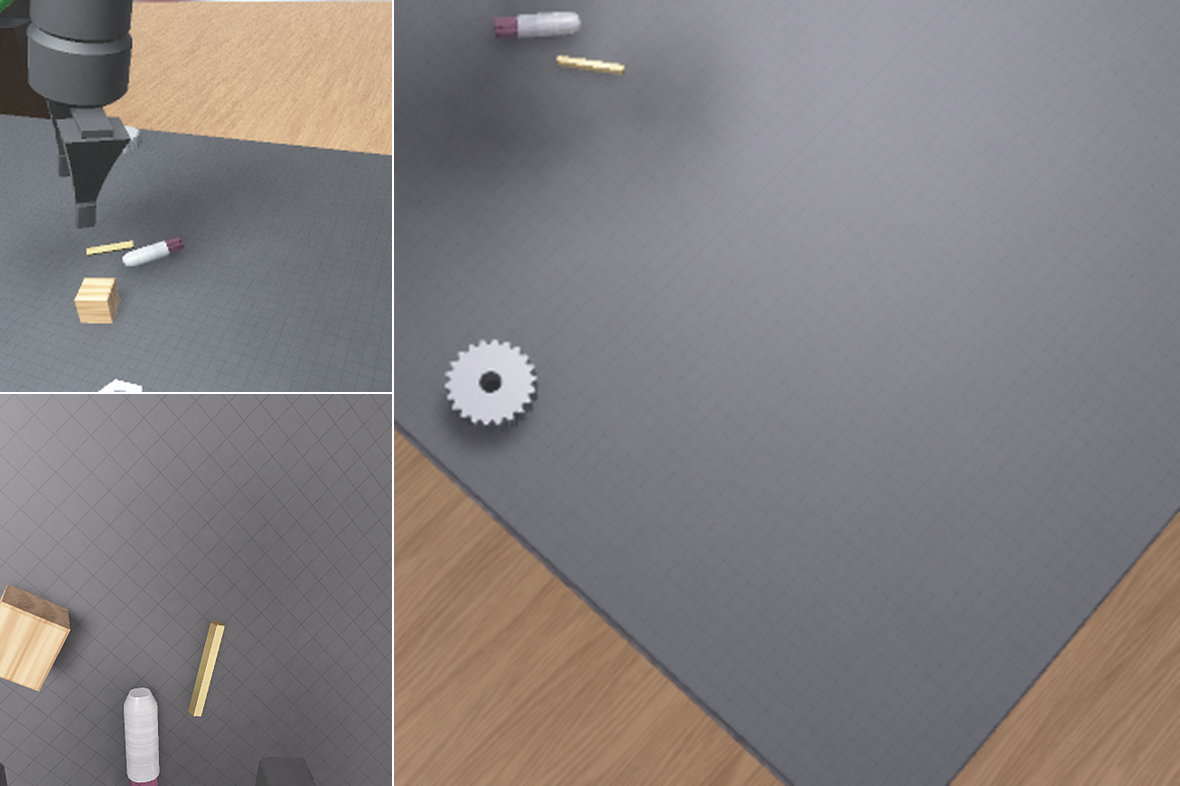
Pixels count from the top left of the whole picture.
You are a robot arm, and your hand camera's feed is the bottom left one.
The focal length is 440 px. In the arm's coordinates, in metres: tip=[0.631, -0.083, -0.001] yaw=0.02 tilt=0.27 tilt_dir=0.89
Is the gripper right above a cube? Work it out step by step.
Cube: at (22, 638)
Going straight down, the gripper lands at: (92, 627)
Gap right in the image ≈ -0.026 m
Gap up in the image ≈ 0.008 m (measured parallel to the ground, though from here the point appears below the landing spot)
Image right, in the arm's axes = (cos(yaw), sin(yaw)) = (cos(0.02), sin(0.02)) = (1.000, 0.020)
Image up, in the arm's axes = (-sin(yaw), cos(yaw)) = (-0.020, 1.000)
Move = gap right × image right + gap up × image up = -0.026 × (1.000, 0.020) + 0.008 × (-0.020, 1.000) = (-0.026, 0.007) m
Goal = tip + move = (0.631, -0.083) + (-0.026, 0.007) = (0.605, -0.076) m
Length of the move = √((-0.026)² + 0.007²) = 0.027 m
Lined up (within 0.02 m)? 0.027 ≥ 0.02, so no
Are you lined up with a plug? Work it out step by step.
Plug: at (141, 737)
Going straight down, the gripper lands at: (92, 627)
Gap right in the image ≈ 0.019 m
Gap up in the image ≈ -0.046 m
Image right, in the arm's axes = (cos(yaw), sin(yaw)) = (cos(0.02), sin(0.02)) = (1.000, 0.020)
Image up, in the arm's axes = (-sin(yaw), cos(yaw)) = (-0.020, 1.000)
Move = gap right × image right + gap up × image up = 0.019 × (1.000, 0.020) + (-0.046) × (-0.020, 1.000) = (0.020, -0.046) m
Goal = tip + move = (0.631, -0.083) + (0.020, -0.046) = (0.651, -0.129) m
Length of the move = √(0.020² + (-0.046)²) = 0.050 m
Lined up (within 0.02 m)? 0.050 ≥ 0.02, so no
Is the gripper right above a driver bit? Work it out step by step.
Driver bit: at (206, 668)
Going straight down, the gripper lands at: (92, 627)
Gap right in the image ≈ 0.050 m
Gap up in the image ≈ -0.021 m
Image right, in the arm's axes = (cos(yaw), sin(yaw)) = (cos(0.02), sin(0.02)) = (1.000, 0.020)
Image up, in the arm's axes = (-sin(yaw), cos(yaw)) = (-0.020, 1.000)
Move = gap right × image right + gap up × image up = 0.050 × (1.000, 0.020) + (-0.021) × (-0.020, 1.000) = (0.050, -0.020) m
Goal = tip + move = (0.631, -0.083) + (0.050, -0.020) = (0.681, -0.103) m
Length of the move = √(0.050² + (-0.020)²) = 0.054 m
Lined up (within 0.02 m)? 0.054 ≥ 0.02, so no
